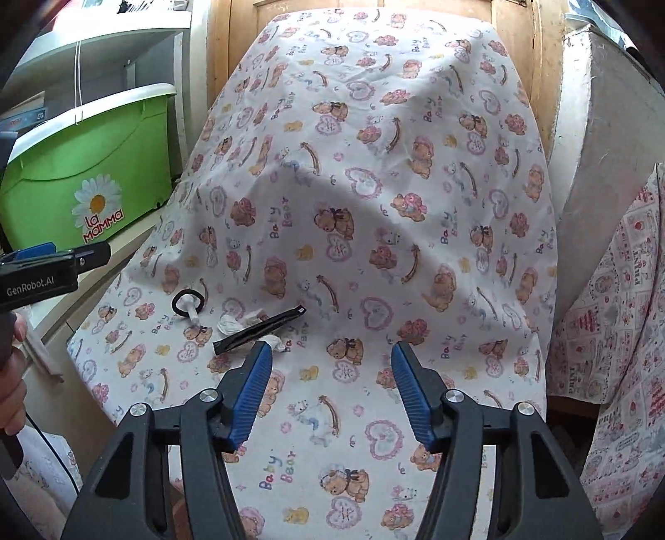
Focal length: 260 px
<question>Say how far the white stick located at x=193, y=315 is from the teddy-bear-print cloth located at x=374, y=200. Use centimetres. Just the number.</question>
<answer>22.4</answer>
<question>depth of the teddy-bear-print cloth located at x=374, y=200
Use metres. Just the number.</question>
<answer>0.198</answer>
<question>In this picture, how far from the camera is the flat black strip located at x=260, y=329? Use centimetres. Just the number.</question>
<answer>23.7</answer>
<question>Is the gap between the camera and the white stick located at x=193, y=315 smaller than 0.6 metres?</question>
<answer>yes</answer>
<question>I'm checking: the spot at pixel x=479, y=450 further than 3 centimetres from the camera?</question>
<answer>yes</answer>
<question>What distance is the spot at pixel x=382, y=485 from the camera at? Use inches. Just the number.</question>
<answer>5.7</answer>
